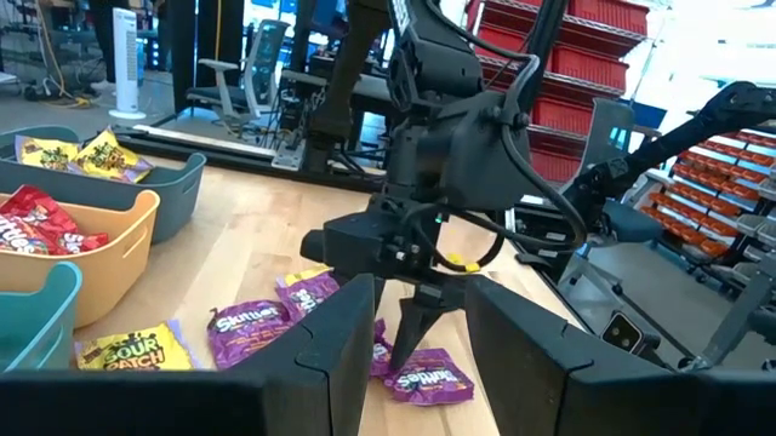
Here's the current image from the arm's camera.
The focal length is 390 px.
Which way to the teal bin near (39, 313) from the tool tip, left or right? left
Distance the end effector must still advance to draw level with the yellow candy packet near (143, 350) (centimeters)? 14.9 cm
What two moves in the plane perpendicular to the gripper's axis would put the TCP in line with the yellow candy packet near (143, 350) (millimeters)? left 199 mm and down 138 mm
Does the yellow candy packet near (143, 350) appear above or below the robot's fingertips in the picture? below
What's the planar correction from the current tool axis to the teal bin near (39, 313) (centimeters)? left 25.5 cm and down 9.6 cm
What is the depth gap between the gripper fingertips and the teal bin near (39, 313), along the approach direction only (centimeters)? 13.6 cm
